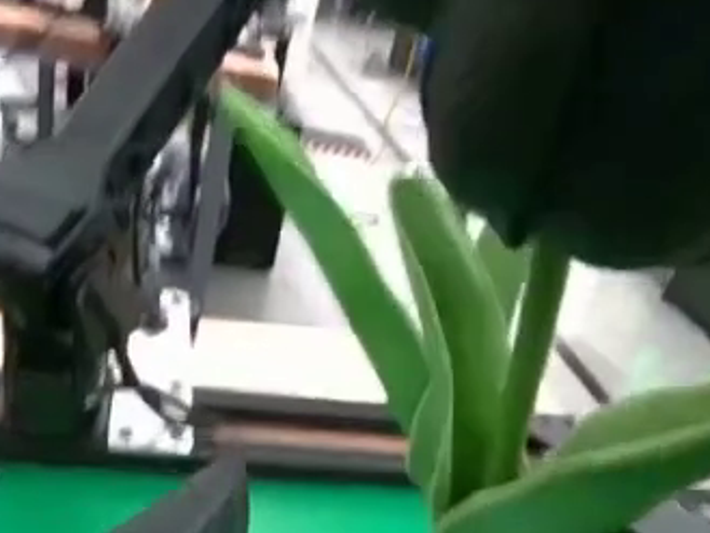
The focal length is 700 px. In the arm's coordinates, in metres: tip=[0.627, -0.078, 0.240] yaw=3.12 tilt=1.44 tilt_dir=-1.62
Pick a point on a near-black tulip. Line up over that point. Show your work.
Near-black tulip: at (639, 119)
Where the gripper would land: (379, 491)
Gap right in the picture: about 0.004 m
Gap up in the picture: about -0.026 m (measured in the arm's xy plane; from this camera angle, the point appears above the landing spot)
Picture right, in the arm's axes = (cos(yaw), sin(yaw)) = (cos(3.12), sin(3.12)) = (-1.000, 0.022)
Picture up, in the arm's axes = (-sin(yaw), cos(yaw)) = (-0.022, -1.000)
Move = gap right * picture right + gap up * picture up = 0.004 * (-1.000, 0.022) + (-0.026) * (-0.022, -1.000) = (-0.003, 0.026) m
Goal = tip + move = (0.627, -0.078) + (-0.003, 0.026) = (0.624, -0.052) m
Length of the move = sqrt((-0.003)^2 + 0.026^2) = 0.026 m
Lined up before moving (within 0.02 m)? 0.026 >= 0.02, so no
